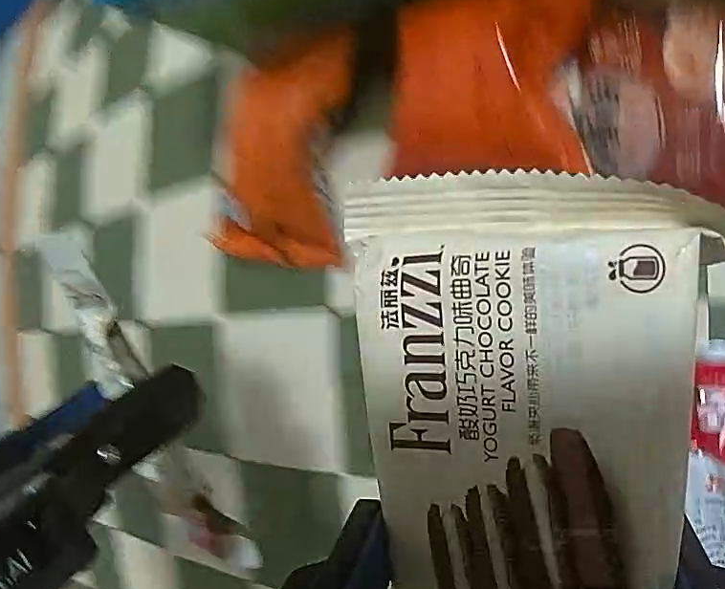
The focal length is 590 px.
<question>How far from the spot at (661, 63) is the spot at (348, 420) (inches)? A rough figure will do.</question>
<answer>That's roughly 8 in.</answer>
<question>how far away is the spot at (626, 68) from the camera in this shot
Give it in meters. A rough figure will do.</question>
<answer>It's 0.18 m away.</answer>
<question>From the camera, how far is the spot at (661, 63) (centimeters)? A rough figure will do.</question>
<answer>The spot at (661, 63) sits about 18 cm away.</answer>
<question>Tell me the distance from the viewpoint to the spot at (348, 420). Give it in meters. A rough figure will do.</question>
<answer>I'd estimate 0.27 m.</answer>
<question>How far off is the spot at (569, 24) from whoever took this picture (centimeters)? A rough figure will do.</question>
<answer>Around 19 cm.</answer>
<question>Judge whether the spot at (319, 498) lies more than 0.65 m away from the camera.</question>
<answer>no</answer>
